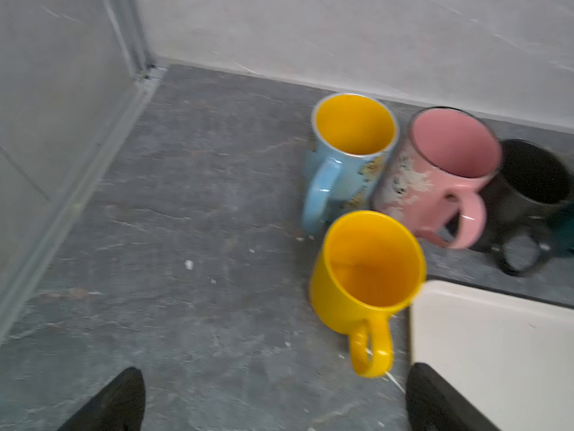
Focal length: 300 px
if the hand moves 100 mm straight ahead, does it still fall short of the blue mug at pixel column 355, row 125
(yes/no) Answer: yes
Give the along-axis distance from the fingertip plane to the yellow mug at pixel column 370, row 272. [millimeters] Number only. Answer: 188
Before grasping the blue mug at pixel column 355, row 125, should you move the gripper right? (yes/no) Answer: yes
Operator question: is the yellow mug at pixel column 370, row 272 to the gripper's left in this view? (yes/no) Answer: no
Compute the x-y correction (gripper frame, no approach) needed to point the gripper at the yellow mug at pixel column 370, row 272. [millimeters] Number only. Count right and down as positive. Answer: [99, 97]
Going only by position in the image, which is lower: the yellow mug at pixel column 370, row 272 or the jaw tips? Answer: the jaw tips
